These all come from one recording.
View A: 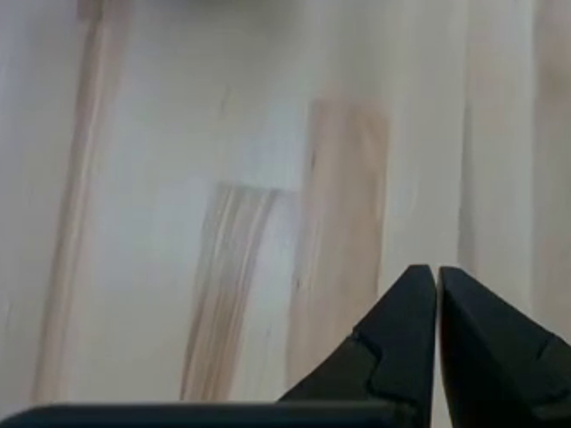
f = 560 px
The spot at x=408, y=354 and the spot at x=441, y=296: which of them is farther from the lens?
The spot at x=441, y=296 lies farther out.
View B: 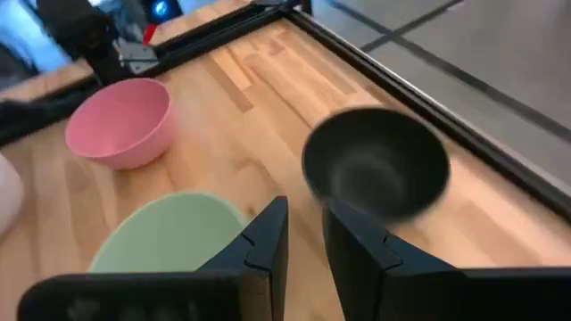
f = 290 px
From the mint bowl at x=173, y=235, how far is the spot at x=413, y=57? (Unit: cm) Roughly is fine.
That's roughly 193 cm.
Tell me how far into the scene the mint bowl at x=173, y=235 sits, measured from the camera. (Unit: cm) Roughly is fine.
I'd estimate 27 cm.
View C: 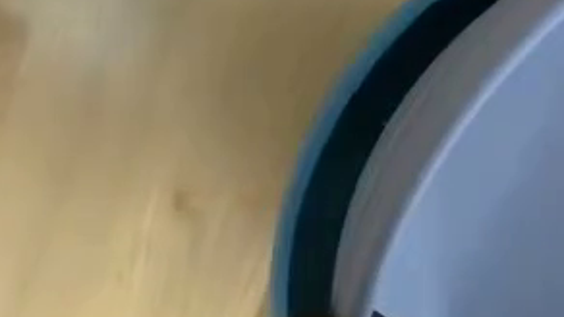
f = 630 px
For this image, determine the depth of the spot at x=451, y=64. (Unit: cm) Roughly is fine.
The camera is 10 cm from the spot at x=451, y=64.
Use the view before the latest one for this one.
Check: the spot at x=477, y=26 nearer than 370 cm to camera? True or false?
True
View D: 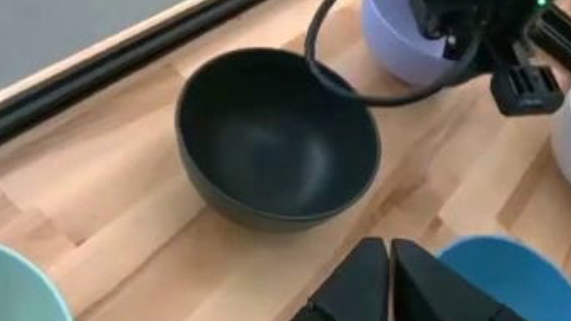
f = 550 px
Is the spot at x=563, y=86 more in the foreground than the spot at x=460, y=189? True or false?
False
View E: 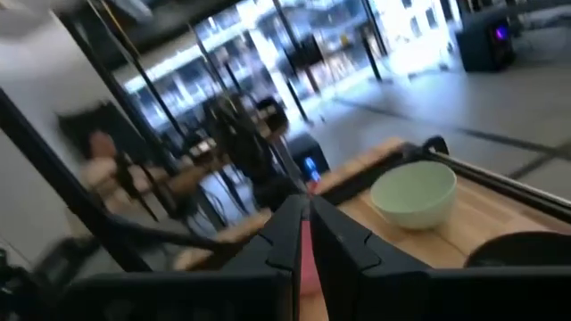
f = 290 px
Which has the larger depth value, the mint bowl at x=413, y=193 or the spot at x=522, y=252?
The mint bowl at x=413, y=193, it's more distant.
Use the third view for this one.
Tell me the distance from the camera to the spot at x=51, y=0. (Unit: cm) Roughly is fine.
17 cm or so.
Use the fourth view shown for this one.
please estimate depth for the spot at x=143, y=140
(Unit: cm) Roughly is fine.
The depth is 44 cm.
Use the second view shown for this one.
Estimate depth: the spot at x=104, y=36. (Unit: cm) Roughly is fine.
Roughly 47 cm from the viewpoint.
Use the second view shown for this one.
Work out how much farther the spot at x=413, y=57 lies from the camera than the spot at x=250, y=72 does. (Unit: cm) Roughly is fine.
It's 127 cm deeper.
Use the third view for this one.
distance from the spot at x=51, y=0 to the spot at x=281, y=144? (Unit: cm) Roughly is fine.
About 7 cm.
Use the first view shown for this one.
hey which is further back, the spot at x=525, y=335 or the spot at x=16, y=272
That would be the spot at x=16, y=272.
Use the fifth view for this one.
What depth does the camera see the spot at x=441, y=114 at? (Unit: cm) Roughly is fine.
I'd estimate 284 cm.
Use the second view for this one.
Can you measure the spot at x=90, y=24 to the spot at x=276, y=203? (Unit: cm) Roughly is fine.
Estimated: 51 cm.
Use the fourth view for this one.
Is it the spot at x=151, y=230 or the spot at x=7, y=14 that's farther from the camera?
The spot at x=7, y=14, it's more distant.
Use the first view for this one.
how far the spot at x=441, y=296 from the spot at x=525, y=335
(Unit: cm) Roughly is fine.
Somewhere around 2 cm.
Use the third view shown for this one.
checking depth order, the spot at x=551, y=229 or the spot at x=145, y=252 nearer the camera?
The spot at x=551, y=229.
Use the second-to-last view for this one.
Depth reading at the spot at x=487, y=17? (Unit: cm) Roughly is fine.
The spot at x=487, y=17 sits about 38 cm away.
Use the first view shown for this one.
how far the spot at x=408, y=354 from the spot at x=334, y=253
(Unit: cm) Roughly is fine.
Straight line: 21 cm.
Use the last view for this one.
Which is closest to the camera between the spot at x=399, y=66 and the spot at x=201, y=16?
The spot at x=201, y=16.
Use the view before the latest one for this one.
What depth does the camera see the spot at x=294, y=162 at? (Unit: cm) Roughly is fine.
Its depth is about 45 cm.
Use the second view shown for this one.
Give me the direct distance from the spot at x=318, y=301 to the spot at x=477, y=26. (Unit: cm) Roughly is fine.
Straight line: 228 cm.
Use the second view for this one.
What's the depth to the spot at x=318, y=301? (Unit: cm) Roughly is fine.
Estimated at 30 cm.
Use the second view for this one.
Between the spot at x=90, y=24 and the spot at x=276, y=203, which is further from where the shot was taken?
The spot at x=90, y=24 is farther.
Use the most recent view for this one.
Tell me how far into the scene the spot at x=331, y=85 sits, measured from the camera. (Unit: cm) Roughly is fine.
Roughly 444 cm from the viewpoint.
